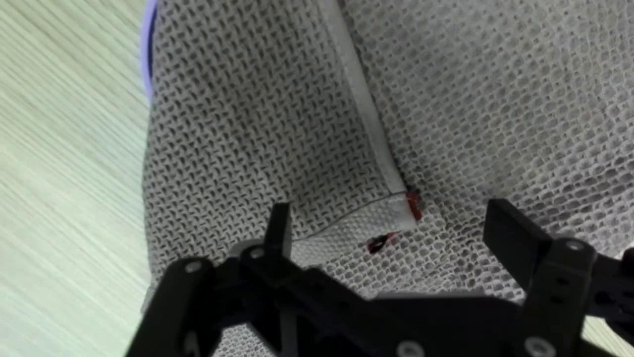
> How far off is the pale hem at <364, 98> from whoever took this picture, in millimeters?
152 mm
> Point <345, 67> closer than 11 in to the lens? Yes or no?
yes
